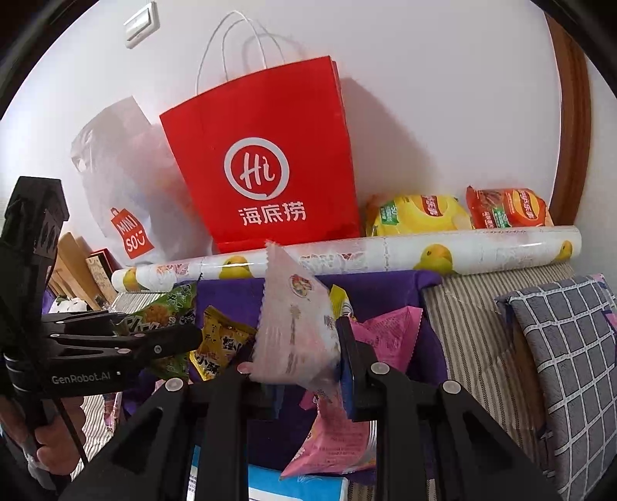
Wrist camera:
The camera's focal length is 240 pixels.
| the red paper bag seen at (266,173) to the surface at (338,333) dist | 0.225 m |
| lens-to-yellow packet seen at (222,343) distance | 0.222 m |
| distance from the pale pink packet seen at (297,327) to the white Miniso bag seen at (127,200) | 0.356 m |
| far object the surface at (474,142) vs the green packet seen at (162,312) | The surface at (474,142) |
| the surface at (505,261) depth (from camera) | 0.235 m |
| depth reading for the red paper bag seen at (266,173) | 0.268 m |
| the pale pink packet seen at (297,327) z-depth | 0.088 m |
